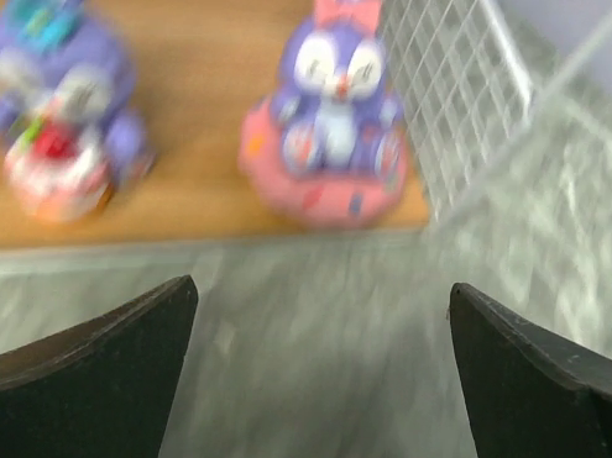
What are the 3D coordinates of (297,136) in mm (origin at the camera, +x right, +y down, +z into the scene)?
(-3, -30, 158)

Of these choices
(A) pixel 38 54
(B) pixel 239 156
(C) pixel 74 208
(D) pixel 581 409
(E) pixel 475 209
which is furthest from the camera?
(E) pixel 475 209

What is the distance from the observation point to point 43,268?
0.163 metres

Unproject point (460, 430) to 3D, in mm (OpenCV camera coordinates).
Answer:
(54, 71, 165)

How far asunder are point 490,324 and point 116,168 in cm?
11.9

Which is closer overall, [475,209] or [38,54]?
[38,54]

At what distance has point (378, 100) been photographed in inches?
6.46

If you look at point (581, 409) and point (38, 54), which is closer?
point (581, 409)

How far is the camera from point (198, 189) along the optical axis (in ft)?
0.571

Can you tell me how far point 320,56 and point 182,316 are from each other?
91 mm

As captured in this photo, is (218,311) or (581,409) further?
(218,311)

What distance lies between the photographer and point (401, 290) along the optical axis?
186 millimetres

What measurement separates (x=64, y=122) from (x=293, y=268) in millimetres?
88

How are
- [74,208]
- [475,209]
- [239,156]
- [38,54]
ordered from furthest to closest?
[475,209]
[239,156]
[74,208]
[38,54]

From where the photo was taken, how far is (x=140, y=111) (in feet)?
0.606

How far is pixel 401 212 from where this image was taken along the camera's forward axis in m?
0.187

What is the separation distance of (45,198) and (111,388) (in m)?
0.071

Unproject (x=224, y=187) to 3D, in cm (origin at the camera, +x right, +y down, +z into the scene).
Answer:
(-2.9, -1.5, 17.7)

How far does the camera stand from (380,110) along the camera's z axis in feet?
0.540

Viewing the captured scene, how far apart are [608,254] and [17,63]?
239mm

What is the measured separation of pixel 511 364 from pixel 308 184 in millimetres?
90

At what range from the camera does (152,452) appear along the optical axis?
12.2cm

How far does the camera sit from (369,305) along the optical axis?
0.592 feet
